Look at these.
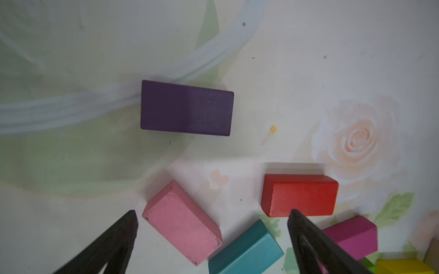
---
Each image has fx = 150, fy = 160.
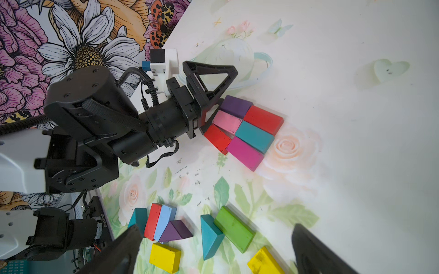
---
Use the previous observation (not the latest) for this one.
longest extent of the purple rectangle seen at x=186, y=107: 60 millimeters.
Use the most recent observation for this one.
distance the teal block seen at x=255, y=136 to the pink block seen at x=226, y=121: 64 millimeters.
